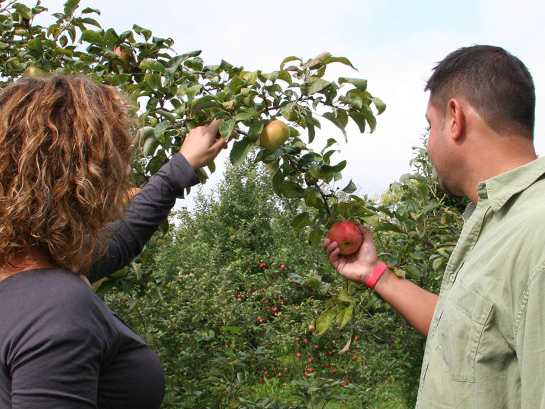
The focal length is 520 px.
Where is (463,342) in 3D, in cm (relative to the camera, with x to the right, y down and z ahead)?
(35, 25, 94)

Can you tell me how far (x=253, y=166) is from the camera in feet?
26.9

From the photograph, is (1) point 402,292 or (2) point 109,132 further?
(1) point 402,292

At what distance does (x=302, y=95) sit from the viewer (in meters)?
1.45

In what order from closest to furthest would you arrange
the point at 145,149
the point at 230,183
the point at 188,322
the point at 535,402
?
the point at 535,402
the point at 145,149
the point at 188,322
the point at 230,183

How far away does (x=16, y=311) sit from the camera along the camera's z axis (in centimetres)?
88

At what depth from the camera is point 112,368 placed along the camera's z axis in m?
0.97

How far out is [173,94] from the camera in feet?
5.49

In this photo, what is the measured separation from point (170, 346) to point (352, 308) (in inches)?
116

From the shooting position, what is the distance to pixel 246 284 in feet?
21.3

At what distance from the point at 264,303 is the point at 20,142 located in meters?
5.87

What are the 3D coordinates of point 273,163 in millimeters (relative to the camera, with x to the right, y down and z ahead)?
(3, -129, 1627)

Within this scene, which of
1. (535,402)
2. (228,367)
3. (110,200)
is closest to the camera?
(535,402)

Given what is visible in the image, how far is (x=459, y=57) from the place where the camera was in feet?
3.99

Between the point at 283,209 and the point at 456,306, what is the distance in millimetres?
7119

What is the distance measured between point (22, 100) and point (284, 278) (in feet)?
19.8

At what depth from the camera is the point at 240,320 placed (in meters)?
5.42

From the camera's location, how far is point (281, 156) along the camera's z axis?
1630 millimetres

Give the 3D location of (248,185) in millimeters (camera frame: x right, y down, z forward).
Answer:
(-369, -290, 8043)

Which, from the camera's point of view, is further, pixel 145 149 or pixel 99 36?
pixel 99 36

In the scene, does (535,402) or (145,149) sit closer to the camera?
(535,402)

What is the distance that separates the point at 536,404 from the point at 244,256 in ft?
22.0

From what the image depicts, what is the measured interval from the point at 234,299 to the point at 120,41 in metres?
3.79
